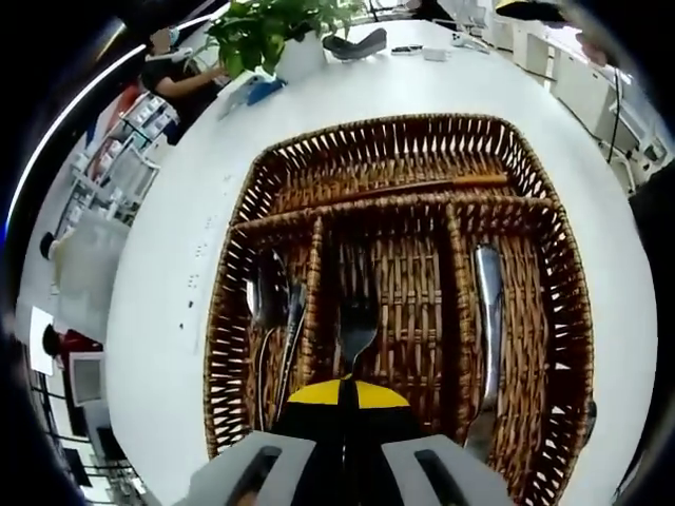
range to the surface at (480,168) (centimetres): 16.5
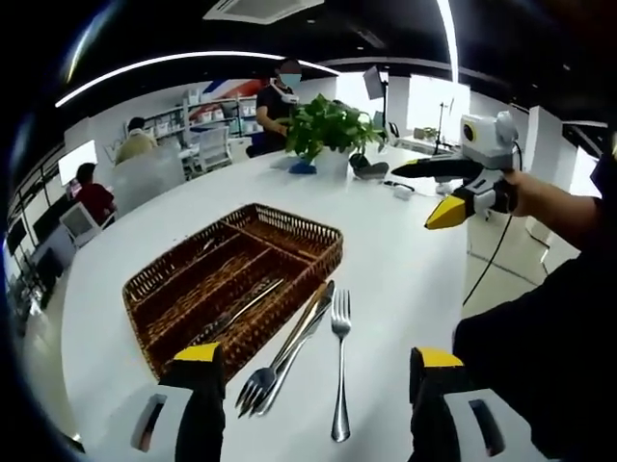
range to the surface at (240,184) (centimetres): 72.5
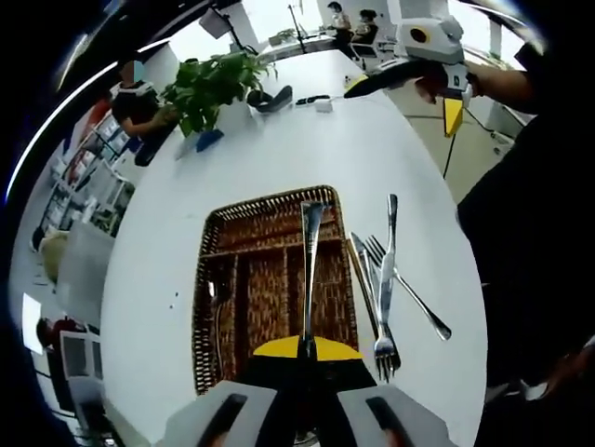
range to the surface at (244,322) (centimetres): 28.0
